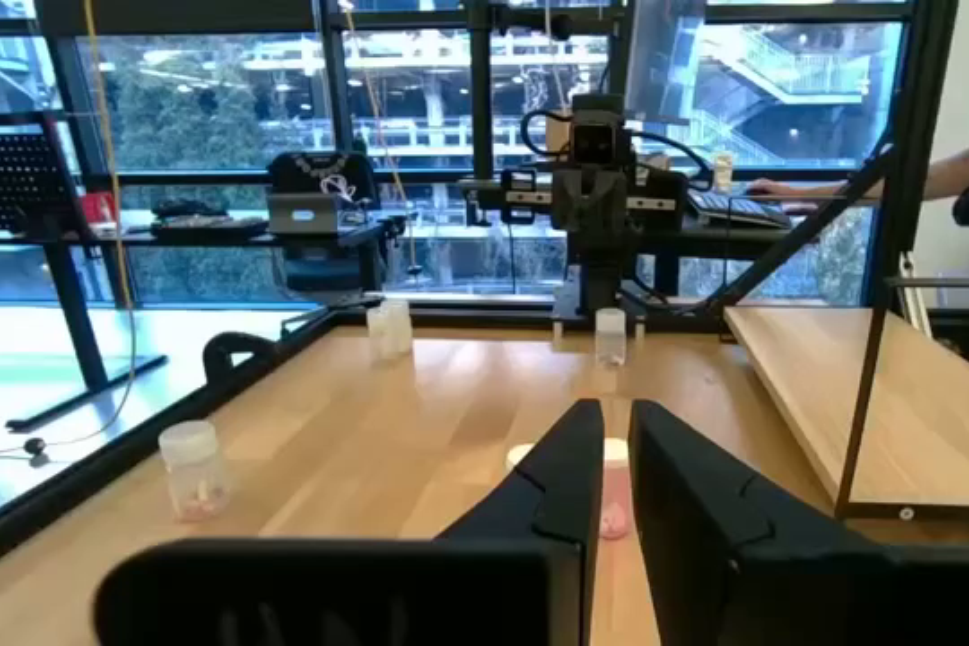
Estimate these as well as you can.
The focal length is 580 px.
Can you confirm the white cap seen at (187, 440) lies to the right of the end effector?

no

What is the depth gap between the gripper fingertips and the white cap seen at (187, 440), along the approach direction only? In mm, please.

240 millimetres ahead.

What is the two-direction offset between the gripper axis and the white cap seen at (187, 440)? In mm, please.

You'd move 265 millimetres to the left and 148 millimetres down.

